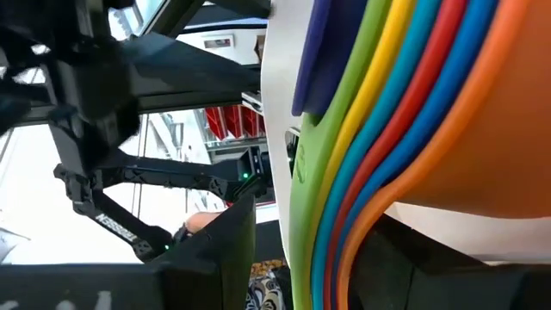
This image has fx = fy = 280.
In the gripper frame, the vertical correction needed to align with the orange cup at (499, 129) is 39mm up.
The separation between the fingertips and the fanned handles at (331, 215) measures 24mm.
The sideways correction needed to align the end effector with the orange cup at (499, 129) is 41mm to the right.
